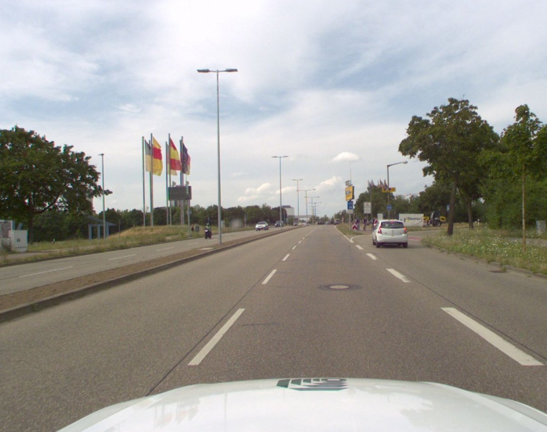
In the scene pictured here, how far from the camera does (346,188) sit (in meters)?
45.3

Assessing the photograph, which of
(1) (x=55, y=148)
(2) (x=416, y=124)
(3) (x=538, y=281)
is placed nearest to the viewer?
(3) (x=538, y=281)

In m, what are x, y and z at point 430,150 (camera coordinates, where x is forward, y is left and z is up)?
(25.06, -9.54, 3.91)

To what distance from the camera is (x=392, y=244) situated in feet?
75.0

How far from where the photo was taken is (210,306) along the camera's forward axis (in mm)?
7707

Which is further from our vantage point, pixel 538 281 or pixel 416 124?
pixel 416 124

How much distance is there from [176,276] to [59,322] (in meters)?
5.57

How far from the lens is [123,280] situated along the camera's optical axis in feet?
36.4

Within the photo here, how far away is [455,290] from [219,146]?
18901 millimetres

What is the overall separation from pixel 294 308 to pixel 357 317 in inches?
49.0

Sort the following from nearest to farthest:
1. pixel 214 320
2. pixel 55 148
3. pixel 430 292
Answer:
pixel 214 320 → pixel 430 292 → pixel 55 148

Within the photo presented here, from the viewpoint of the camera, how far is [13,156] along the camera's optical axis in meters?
45.5

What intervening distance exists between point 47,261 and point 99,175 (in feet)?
92.9

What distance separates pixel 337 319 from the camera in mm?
6389

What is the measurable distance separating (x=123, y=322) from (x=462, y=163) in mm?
25684

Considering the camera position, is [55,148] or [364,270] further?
[55,148]

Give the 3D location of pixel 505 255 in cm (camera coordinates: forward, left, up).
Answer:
(1311, -750, -128)

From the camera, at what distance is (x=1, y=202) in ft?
150

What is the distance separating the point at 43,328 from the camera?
6533 mm

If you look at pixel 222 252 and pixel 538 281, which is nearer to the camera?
pixel 538 281

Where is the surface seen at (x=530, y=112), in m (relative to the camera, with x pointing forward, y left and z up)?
(14.21, -9.01, 3.56)

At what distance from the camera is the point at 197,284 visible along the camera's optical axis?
1068 cm

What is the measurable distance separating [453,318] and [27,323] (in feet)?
21.5
